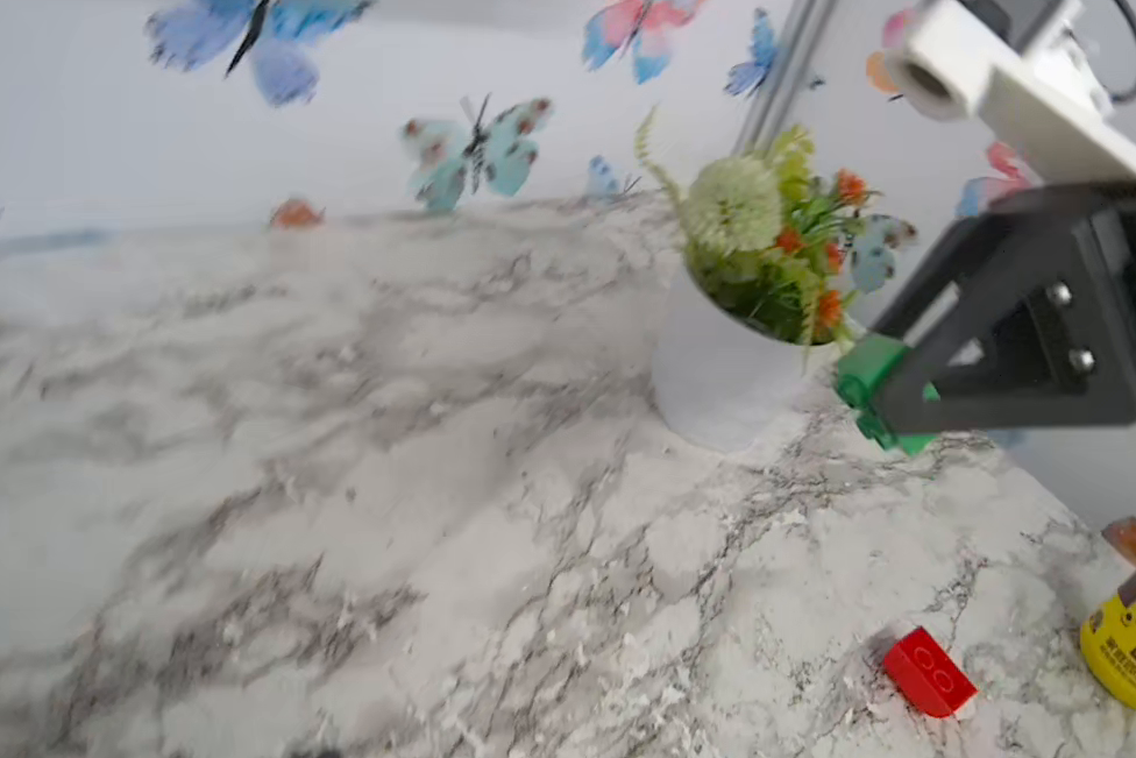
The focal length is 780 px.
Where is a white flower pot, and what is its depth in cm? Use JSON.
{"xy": [724, 373], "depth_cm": 53.9}
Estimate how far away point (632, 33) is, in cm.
72.5
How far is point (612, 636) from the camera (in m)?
0.45
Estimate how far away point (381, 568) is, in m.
0.42
